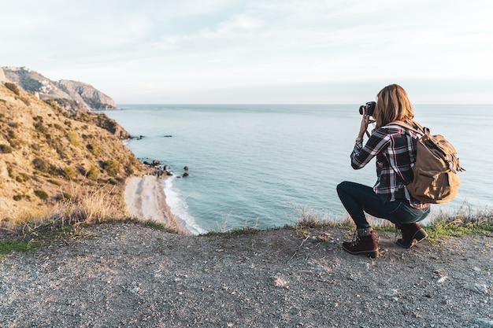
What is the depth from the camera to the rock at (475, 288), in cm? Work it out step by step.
Edges: (463, 286), (487, 289)
Real size across the line of sight ~ 32.2 cm
Apparent size = sqrt((487 - 463)**2 + (289 - 286)**2) = 24 px
Focal length ~ 310 px
Distance = focal length * real size / apparent size = 310 * 32.2 / 24 = 415.9 cm
